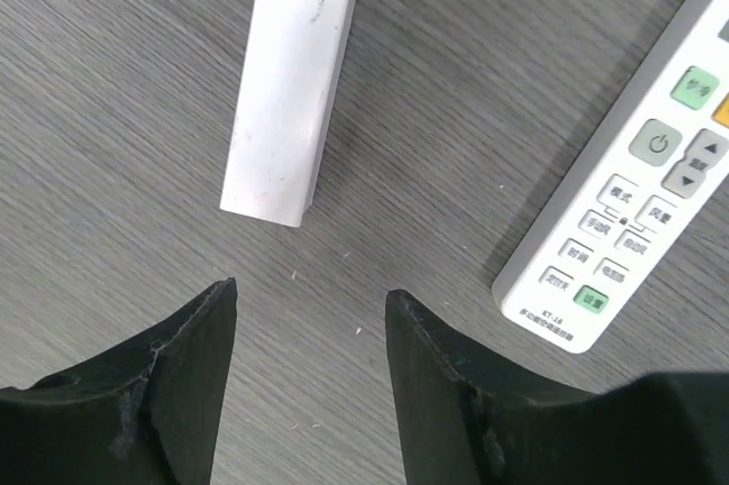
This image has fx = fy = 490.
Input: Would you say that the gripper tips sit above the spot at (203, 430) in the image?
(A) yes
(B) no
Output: (A)
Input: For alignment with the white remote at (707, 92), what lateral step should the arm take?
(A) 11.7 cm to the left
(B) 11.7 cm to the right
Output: (B)
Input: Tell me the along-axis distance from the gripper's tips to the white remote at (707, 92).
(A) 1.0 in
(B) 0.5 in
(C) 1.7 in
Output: (C)
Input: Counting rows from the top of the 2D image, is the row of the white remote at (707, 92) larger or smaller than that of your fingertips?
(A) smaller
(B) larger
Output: (A)
